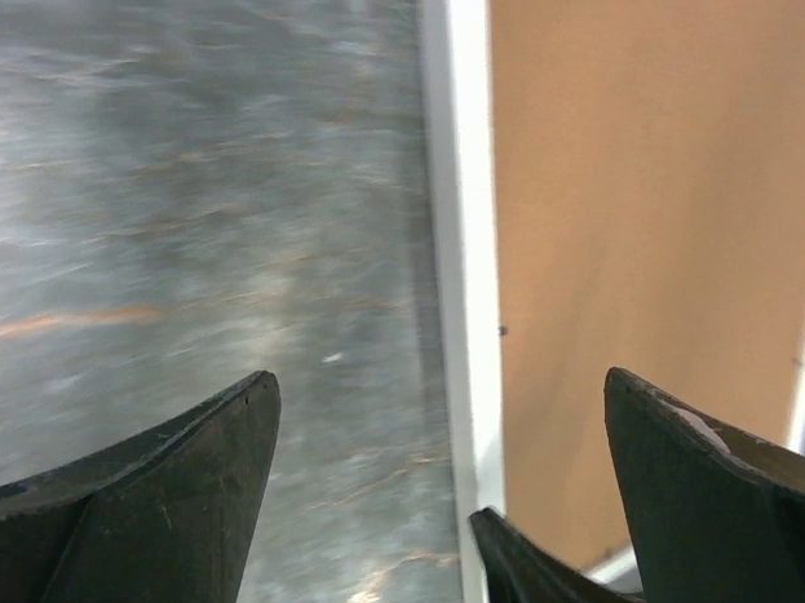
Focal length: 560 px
[INFO] measured fingertip distance to the thin brown backing board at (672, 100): 24.6 cm.
